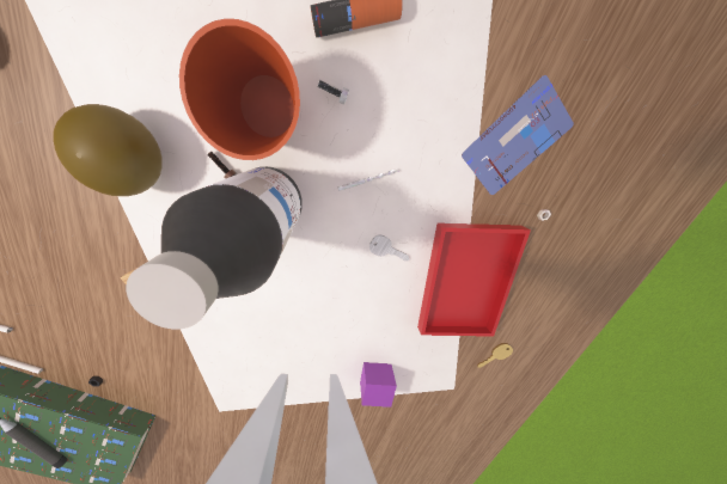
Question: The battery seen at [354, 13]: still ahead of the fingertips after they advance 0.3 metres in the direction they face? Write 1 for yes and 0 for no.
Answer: 0

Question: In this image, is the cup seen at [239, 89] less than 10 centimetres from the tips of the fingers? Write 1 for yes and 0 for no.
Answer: 0

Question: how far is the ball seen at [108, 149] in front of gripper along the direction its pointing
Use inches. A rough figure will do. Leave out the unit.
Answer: 6

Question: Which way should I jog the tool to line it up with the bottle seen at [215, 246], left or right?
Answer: left

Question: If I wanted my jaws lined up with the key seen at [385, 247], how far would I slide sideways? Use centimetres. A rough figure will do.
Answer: 6 right

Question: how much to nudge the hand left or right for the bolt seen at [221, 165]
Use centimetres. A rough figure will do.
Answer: 9 left

